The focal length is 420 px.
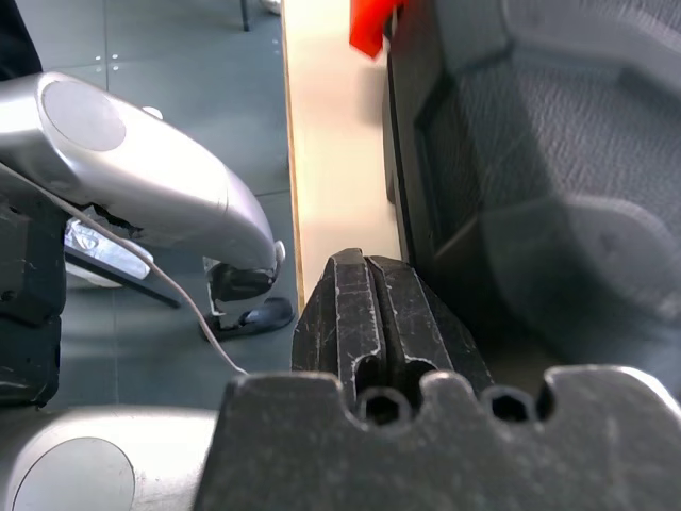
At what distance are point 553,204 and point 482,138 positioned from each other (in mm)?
18

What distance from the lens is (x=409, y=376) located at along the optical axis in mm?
63

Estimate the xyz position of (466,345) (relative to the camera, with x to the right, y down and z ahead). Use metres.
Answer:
(0.022, 0.015, 0.072)

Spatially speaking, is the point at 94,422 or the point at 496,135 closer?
the point at 496,135

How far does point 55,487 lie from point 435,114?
0.863 feet

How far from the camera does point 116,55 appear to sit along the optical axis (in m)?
1.197

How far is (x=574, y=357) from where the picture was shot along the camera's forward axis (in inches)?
3.09

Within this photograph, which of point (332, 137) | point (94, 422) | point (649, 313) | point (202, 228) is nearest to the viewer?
point (649, 313)

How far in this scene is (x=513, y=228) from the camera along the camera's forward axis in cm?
7.8

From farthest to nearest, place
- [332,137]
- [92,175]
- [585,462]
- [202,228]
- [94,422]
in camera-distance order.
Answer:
[202,228], [92,175], [94,422], [332,137], [585,462]

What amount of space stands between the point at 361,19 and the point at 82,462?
0.849 feet

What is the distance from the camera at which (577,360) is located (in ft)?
0.258

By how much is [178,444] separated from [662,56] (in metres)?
0.288

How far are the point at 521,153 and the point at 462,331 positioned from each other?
35mm

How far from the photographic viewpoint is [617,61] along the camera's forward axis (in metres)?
0.079

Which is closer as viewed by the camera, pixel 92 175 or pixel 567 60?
pixel 567 60

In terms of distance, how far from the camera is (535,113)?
7.7 centimetres

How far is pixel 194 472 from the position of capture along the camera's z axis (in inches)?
10.17

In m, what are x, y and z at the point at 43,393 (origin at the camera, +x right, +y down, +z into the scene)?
(-0.179, 0.084, 0.255)

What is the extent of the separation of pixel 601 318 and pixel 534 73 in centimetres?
4.6

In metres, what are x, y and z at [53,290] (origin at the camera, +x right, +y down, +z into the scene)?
(-0.170, 0.021, 0.251)

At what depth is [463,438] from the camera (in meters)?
0.049

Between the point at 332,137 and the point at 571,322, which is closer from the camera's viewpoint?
the point at 571,322
